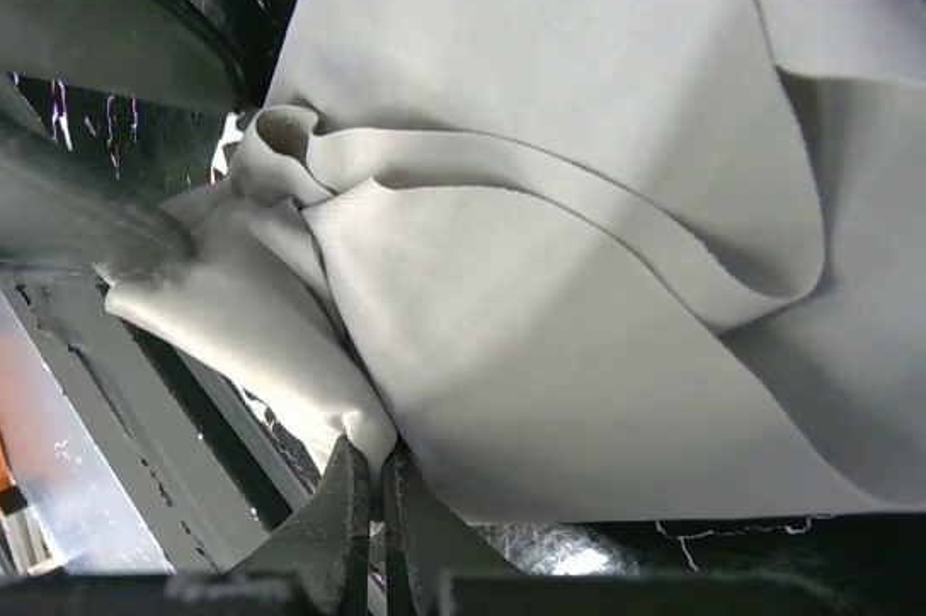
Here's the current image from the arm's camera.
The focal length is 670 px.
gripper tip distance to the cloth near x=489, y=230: 6.4 centimetres
